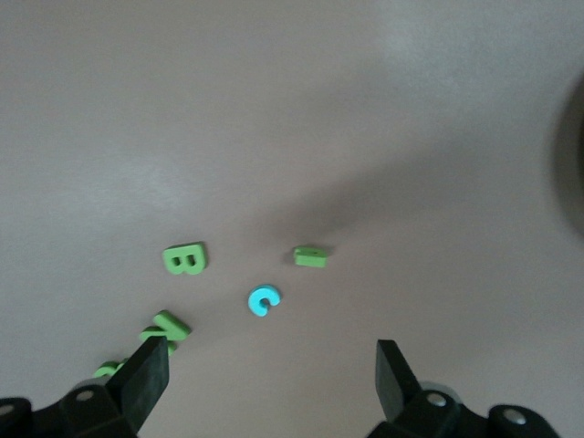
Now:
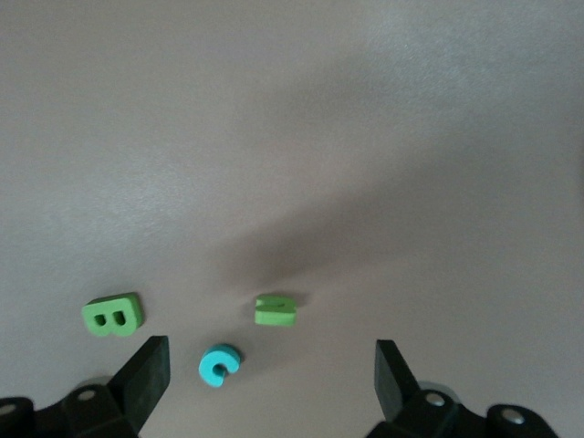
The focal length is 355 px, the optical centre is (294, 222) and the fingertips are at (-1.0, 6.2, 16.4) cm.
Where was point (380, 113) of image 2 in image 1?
[393, 110]
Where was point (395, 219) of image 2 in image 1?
[401, 191]
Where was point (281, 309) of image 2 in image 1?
[315, 255]
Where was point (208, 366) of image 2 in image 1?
[255, 300]
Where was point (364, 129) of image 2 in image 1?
[380, 121]
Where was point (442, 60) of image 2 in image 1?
[440, 71]
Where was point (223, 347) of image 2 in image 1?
[267, 285]
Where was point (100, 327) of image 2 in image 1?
[176, 266]
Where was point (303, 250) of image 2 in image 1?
[331, 213]
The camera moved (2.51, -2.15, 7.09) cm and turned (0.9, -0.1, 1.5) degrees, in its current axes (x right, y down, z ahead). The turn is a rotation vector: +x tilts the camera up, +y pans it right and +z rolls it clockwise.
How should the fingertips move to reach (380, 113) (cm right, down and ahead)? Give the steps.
In image 1: (393, 110)
Lens distortion: small
Corrected for the turn = (393, 110) rotated by (-0.9, 0.1, -1.5) degrees = (390, 114)
Shift in x = 390 - 380 = 10 px
Pixels from centre = 390 - 294 = 96 px
Depth = (focal length · move right - pixels from centre · move ahead) / shift = (355 · 2.51 - 96 · 7.09) / 10 = (891.05 - 680.64) / 10 = 210.41 / 10 = 21.0 cm
Right of the camera = (x - centre x) · depth / focal length = (380 - 294) · 21.0 / 355 = 5.1 cm
Down from the camera = (y - centre y) · depth / focal length = (113 - 222) · 21.0 / 355 = -6.4 cm
Offset = (right, down, depth) - fingertips = (5.1, -6.4, 21.0) - (-1.0, 6.2, 16.4) = (6.1, -12.6, 4.6) cm
Would closing now pinch that exact spot? no
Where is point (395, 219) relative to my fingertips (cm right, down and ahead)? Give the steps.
In image 1: (401, 191)
Lens distortion: small
Corrected for the turn = (401, 191) rotated by (-0.9, 0.1, -1.5) degrees = (401, 194)
Shift in y = 194 - 219 = -25 px
Pixels from centre = 194 - 222 = -28 px
Depth = (focal length · move down - pixels from centre · move ahead) / shift = (355 · (-2.15) - (-28) · 7.09) / (-25) = (-763.25 - (-198.52)) / (-25) = -564.73 / (-25) = 22.6 cm
Right of the camera = (x - centre x) · depth / focal length = (395 - 294) · 22.6 / 355 = 6.4 cm
Down from the camera = (y - centre y) · depth / focal length = (219 - 222) · 22.6 / 355 = -0.2 cm
Offset = (right, down, depth) - fingertips = (6.4, -0.2, 22.6) - (-1.0, 6.2, 16.4) = (7.4, -6.4, 6.2) cm
Would closing now pinch that exact spot? no
